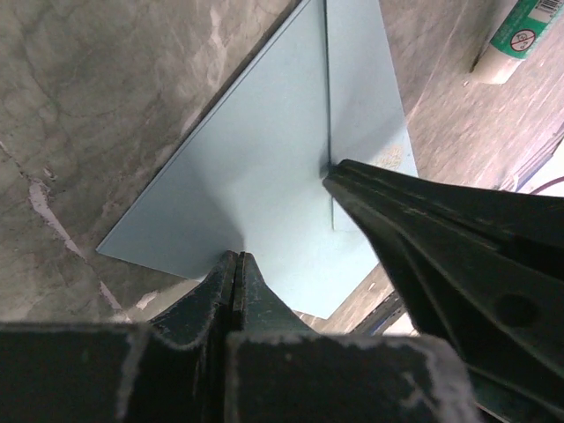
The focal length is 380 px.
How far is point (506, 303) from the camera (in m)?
0.092
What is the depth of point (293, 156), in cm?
14.1
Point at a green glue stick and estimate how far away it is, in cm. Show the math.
Pixel: (525, 25)
Edges: (501, 24), (533, 48)
Span in pixels = √((533 - 501)² + (48 - 24)²) = 40 px
Physical span ≈ 1.9 cm
Depth = focal length × physical span / span in pixels = 380 × 1.9 / 40 = 18.1 cm
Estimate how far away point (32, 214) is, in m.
0.087
